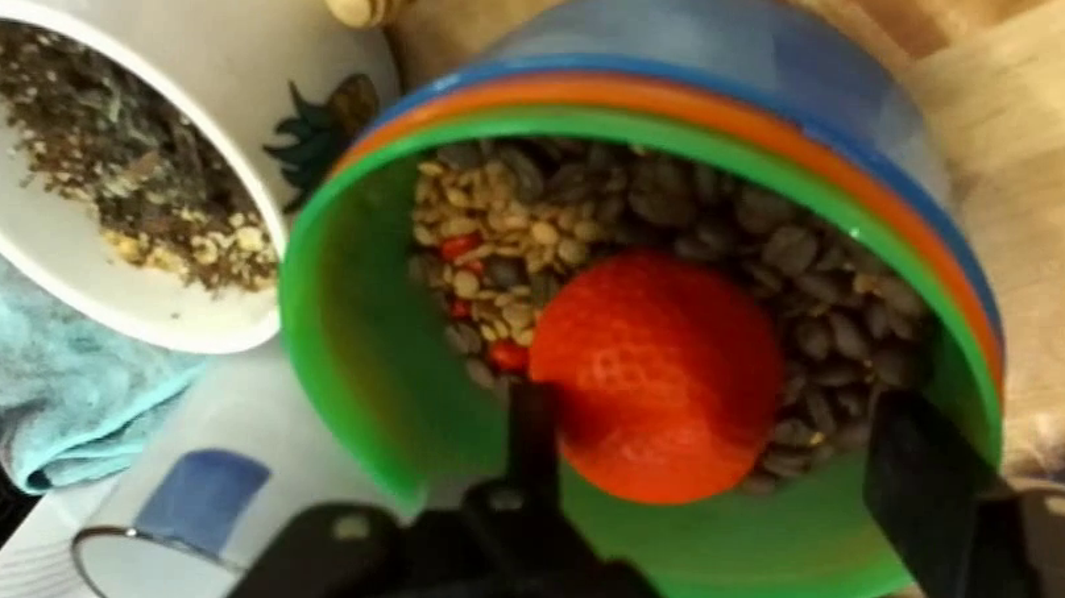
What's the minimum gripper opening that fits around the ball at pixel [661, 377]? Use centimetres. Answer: About 4.4 cm, judging by the image.
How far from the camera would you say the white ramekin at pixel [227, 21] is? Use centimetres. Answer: I'd estimate 16.7 cm.
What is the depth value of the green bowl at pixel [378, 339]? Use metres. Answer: 0.188 m, roughly.
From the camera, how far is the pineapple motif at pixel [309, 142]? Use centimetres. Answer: Approximately 17.4 cm.
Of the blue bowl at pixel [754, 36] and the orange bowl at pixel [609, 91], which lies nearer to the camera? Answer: The orange bowl, by the look of it.
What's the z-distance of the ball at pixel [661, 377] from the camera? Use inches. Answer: 6.1 in, roughly.
